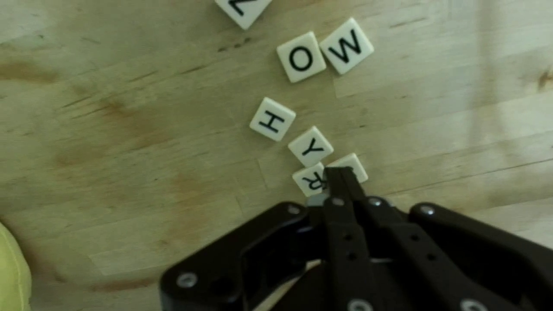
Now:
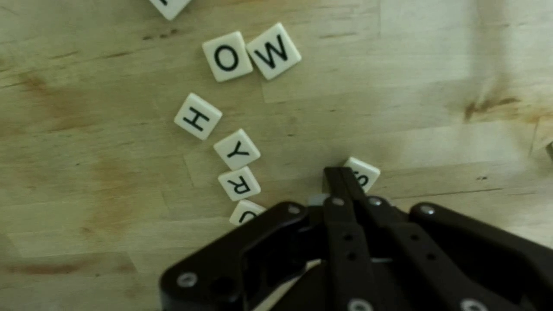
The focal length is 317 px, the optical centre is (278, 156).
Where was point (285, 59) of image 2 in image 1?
[358, 52]
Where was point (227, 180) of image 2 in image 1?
[302, 178]
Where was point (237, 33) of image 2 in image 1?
[311, 33]
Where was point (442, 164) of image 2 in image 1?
[515, 136]
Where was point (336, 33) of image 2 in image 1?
[406, 20]
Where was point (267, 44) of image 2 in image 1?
[340, 40]
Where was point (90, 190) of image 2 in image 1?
[167, 203]
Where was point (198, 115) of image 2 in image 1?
[273, 117]
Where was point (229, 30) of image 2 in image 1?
[302, 31]
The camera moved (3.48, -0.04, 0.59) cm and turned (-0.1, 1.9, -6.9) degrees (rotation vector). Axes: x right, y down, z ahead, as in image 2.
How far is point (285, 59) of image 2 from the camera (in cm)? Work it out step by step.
Match in image 1: (358, 52)
Lens distortion: small
Without the rotation = (358, 52) rotated by (0.1, -1.9, 6.9) degrees = (359, 62)
Disparity in x = 359 - 285 = 74 px
Pixels from centre = 359 - 278 = 81 px
Depth = (focal length · move right - pixels from centre · move ahead) / disparity = (317 · 3.48 - 81 · 0.59) / 74 = (1103.16 - 47.79) / 74 = 1055.37 / 74 = 14.3 cm
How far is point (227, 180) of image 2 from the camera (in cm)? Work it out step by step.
Match in image 1: (302, 178)
Lens distortion: small
Without the rotation = (302, 178) rotated by (0.1, -1.9, 6.9) degrees = (289, 179)
Disparity in x = 289 - 227 = 62 px
Pixels from centre = 289 - 278 = 11 px
Depth = (focal length · move right - pixels from centre · move ahead) / disparity = (317 · 3.48 - 11 · 0.59) / 62 = (1103.16 - 6.49) / 62 = 1096.67 / 62 = 17.7 cm
